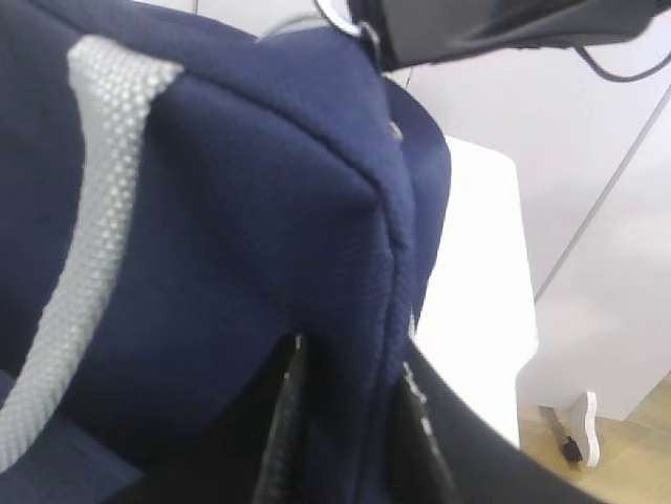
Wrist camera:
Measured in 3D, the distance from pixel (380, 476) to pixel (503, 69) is 83cm.
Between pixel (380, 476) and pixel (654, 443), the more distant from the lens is pixel (654, 443).
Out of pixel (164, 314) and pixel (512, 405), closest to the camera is pixel (164, 314).
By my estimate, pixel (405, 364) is 10cm from the camera.
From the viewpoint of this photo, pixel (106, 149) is 11cm away.
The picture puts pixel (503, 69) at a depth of 83cm.
